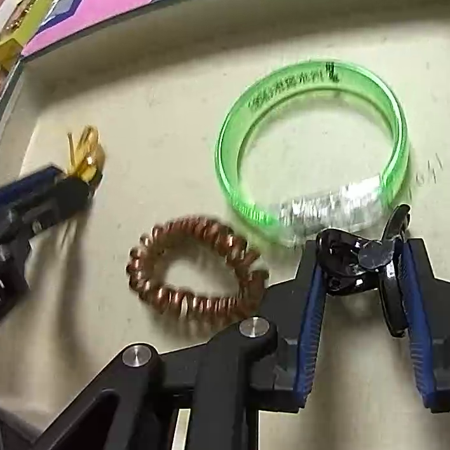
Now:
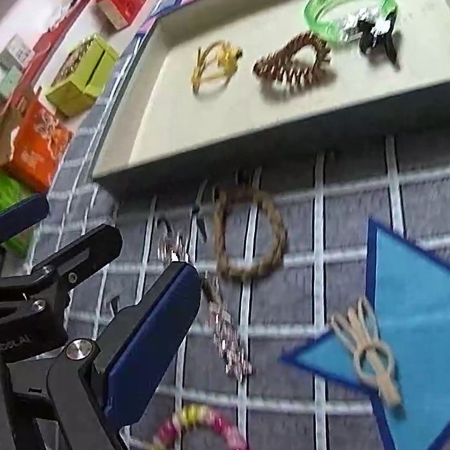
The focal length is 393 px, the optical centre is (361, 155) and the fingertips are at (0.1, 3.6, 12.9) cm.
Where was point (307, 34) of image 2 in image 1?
[211, 223]
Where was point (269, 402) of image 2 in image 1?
out of view
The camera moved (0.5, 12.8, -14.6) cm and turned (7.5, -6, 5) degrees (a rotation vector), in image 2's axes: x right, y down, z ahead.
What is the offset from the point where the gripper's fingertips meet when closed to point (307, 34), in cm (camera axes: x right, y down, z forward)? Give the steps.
In image 1: (211, 223)
Lens distortion: large, but it mostly cancels out here
With the camera's turn undone = (211, 223) rotated by (-7.5, 6, -5) degrees = (261, 286)
Parallax in y = 286 - 34 = 252 px
Pixels from centre = 286 - 155 = 131 px
Depth = (focal length * move down - pixels from centre * move ahead) / parallax = (393 * 12.8 - 131 * (-14.6)) / 252 = (5030.4 - (-1912.6)) / 252 = 6943 / 252 = 27.6 cm
Right of the camera ~ -3.9 cm
Down from the camera ~ -8.8 cm
Offset = (right, down, depth) - fingertips = (-3.9, -8.8, 27.6) - (0.1, 3.6, 12.9) = (-4.0, -12.4, 14.7) cm
Between the fingers? no
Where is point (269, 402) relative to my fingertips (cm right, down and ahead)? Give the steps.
In image 1: out of view, so can't triangulate
Depth by eye ~ 16.0 cm
Right of the camera ~ -4.5 cm
Down from the camera ~ 12.0 cm
Offset = (right, down, depth) - fingertips = (-4.5, 12.0, 16.0) - (0.1, 3.6, 12.9) = (-4.6, 8.4, 3.1) cm
Between the fingers? no
